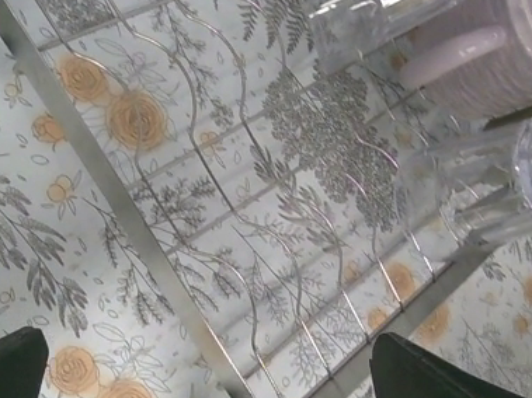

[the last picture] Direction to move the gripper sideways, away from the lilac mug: left.
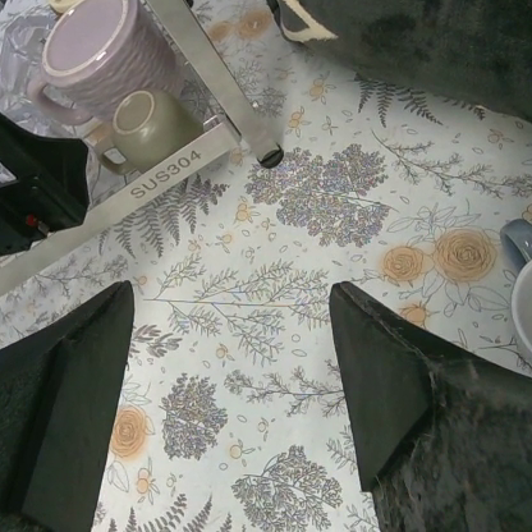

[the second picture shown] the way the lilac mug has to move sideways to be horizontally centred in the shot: right.
